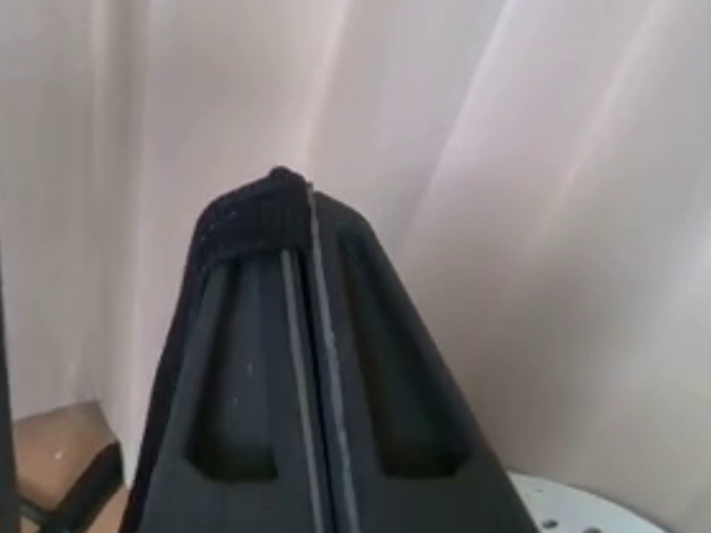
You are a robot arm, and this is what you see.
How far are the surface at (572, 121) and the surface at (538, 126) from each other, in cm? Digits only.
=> 2.1
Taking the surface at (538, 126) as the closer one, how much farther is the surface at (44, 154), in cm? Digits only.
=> 18.5
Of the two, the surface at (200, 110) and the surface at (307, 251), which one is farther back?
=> surface at (200, 110)
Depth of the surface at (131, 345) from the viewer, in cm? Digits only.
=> 77.8
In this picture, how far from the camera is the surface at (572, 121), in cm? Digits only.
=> 55.3
